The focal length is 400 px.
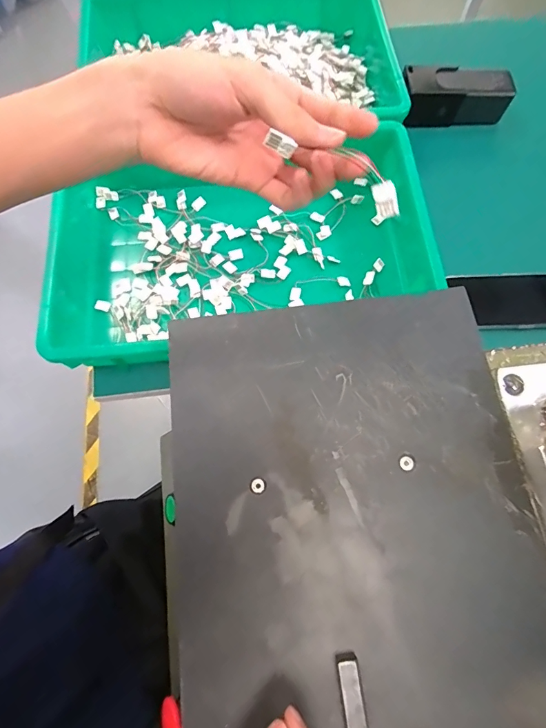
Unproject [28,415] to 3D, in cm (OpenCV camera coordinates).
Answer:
(-93.6, 19.7, 152.3)

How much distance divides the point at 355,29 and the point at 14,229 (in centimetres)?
133.6

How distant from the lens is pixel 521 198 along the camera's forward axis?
22.32 inches

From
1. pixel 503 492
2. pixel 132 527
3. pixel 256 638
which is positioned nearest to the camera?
pixel 256 638

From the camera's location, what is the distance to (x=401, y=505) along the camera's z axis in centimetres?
33.5

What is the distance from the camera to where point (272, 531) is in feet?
1.083

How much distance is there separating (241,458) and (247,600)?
0.110 meters

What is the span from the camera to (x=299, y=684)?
0.973 feet

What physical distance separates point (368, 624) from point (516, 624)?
11.1 centimetres

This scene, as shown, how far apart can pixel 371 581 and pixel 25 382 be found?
5.264 feet

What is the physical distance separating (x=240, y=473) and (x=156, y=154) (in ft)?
0.829

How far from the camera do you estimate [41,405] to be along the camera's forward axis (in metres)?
1.542

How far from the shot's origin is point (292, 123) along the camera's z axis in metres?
0.226

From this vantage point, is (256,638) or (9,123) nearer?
(9,123)

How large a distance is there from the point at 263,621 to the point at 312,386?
19.3 cm

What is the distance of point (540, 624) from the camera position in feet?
0.981

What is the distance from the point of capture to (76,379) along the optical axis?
62.71 inches

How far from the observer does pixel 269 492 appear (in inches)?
13.48

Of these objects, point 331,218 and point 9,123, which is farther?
point 331,218

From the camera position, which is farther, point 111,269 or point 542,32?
point 542,32

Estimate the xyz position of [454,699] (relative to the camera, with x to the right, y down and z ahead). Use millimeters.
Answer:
(133, 246, 292)

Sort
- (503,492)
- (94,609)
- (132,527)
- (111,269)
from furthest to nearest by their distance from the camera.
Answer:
(111,269) → (132,527) → (94,609) → (503,492)

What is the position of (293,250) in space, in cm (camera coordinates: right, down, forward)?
(2.7, -15.0, 52.5)
